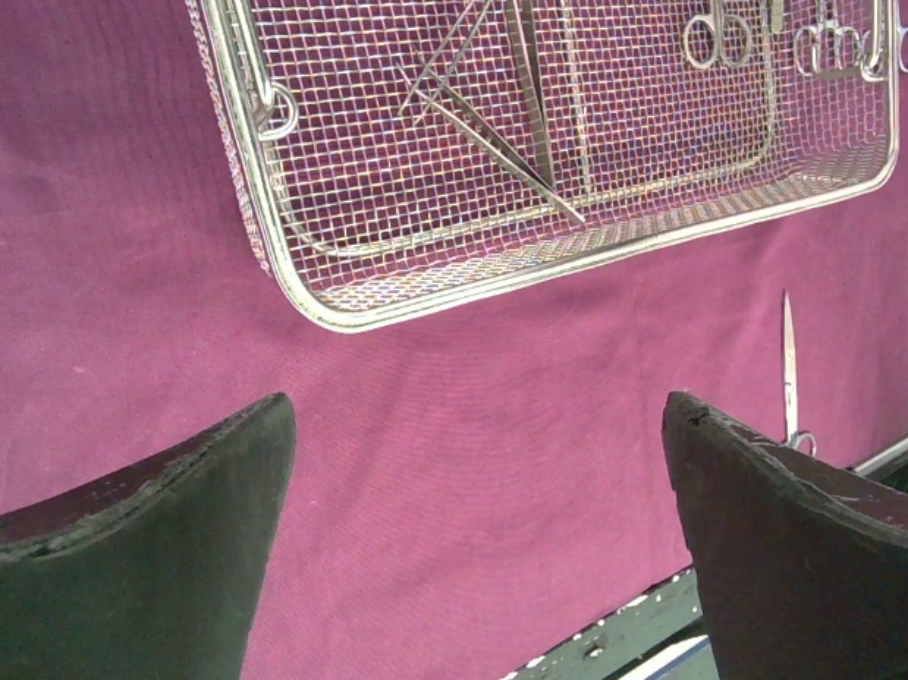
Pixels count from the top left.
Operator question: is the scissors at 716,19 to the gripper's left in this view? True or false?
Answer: false
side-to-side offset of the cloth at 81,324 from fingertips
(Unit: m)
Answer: 0.143 m to the left
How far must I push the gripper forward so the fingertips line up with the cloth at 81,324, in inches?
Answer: roughly 2.5 in
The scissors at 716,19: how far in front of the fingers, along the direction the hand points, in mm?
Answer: roughly 283 mm
